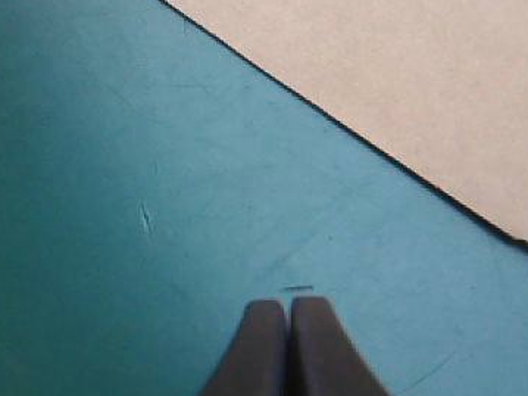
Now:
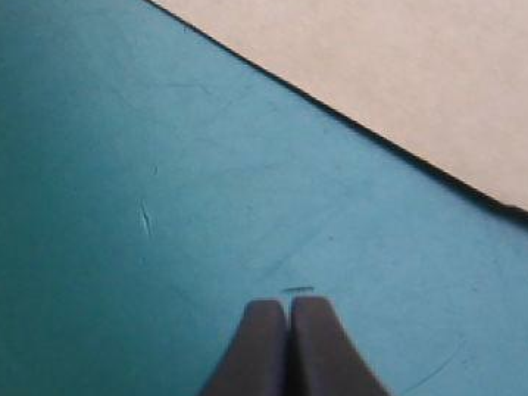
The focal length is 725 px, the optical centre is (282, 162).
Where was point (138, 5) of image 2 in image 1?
[139, 6]
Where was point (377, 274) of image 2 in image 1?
[376, 273]
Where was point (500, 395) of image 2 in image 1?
[499, 393]
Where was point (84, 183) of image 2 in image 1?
[85, 182]
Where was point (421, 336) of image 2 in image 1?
[420, 335]
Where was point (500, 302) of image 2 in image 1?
[499, 301]
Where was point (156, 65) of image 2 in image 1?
[156, 65]
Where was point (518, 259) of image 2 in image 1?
[516, 259]
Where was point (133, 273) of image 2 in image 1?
[133, 272]
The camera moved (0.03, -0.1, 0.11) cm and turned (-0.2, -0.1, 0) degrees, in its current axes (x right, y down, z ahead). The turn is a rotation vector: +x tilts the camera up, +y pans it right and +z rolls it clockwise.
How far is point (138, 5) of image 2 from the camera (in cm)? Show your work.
In image 1: (139, 6)
Lens distortion: small
Corrected for the turn = (139, 6) rotated by (0.2, 0.1, 0) degrees = (140, 3)
Parallax in x = 140 - 138 = 2 px, too small to triangulate
Estimated depth ~ 25.2 cm
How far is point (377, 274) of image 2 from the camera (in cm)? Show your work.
In image 1: (376, 273)
Lens distortion: small
Corrected for the turn = (376, 273) rotated by (0.2, 0.1, 0) degrees = (377, 270)
Parallax in y = 270 - 274 = -4 px, too small to triangulate
Estimated depth ~ 21.9 cm
